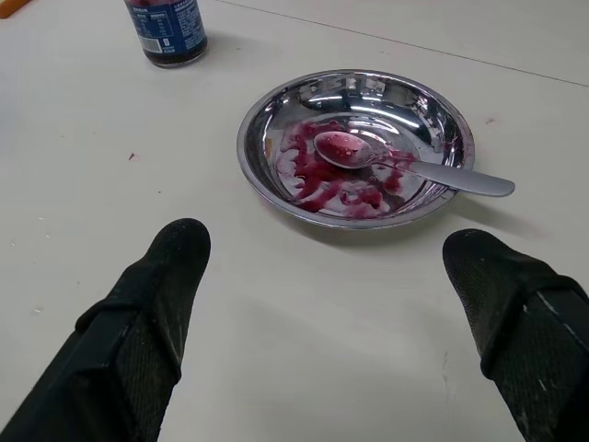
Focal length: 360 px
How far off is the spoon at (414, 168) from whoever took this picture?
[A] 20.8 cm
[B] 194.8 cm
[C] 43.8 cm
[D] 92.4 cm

A

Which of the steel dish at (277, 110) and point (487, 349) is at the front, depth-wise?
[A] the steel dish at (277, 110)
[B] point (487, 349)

B

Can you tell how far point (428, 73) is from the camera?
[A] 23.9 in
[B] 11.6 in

B

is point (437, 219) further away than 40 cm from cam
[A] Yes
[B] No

B

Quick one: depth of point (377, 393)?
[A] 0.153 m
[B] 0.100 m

A

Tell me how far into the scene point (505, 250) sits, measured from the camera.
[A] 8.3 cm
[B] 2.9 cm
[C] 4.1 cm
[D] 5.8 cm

A

